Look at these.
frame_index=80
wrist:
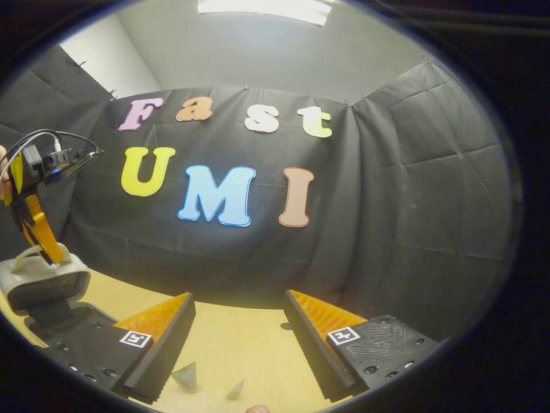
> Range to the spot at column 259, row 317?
55.1 centimeters
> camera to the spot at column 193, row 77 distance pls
165.9 centimeters
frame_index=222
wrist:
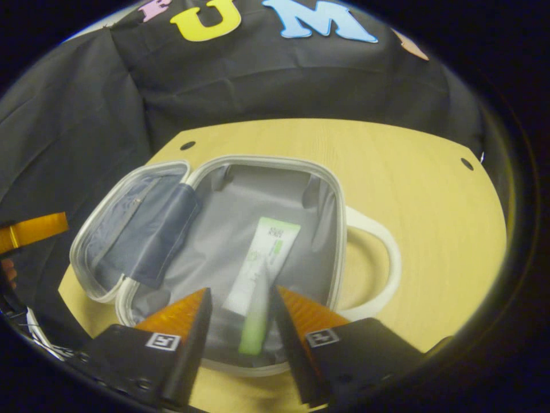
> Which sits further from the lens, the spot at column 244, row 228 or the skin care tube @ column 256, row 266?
The spot at column 244, row 228
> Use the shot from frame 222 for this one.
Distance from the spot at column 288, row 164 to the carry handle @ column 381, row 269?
19.3 centimeters
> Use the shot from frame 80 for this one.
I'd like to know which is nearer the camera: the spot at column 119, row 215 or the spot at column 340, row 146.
The spot at column 119, row 215
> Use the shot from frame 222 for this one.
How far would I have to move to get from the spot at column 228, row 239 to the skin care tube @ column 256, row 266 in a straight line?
5.8 centimeters
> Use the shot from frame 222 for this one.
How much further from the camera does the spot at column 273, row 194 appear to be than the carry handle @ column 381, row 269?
8.4 centimeters
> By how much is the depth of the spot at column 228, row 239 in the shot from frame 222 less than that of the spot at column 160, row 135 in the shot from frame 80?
53.4 centimeters
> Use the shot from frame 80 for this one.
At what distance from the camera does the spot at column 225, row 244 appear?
73.0 centimeters
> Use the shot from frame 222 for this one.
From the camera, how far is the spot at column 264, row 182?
26.4 centimeters
